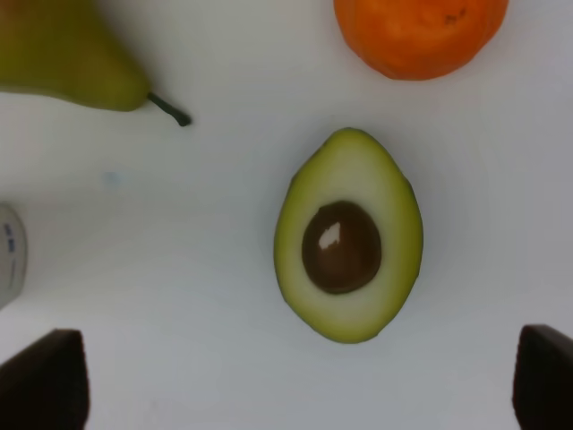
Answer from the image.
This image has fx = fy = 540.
From the wrist camera's view, if the gripper slides left, is it moving away from or toward the orange seen at [421, 31]?
Options: toward | away from
Answer: away from
Cutting away the image from the top down, is the avocado gone before the orange seen at [421, 31]?
Options: no | yes
Answer: no
From the camera's view, which side of the orange seen at [421, 31], right or left, is farther from the gripper?
Options: right | left
Answer: right
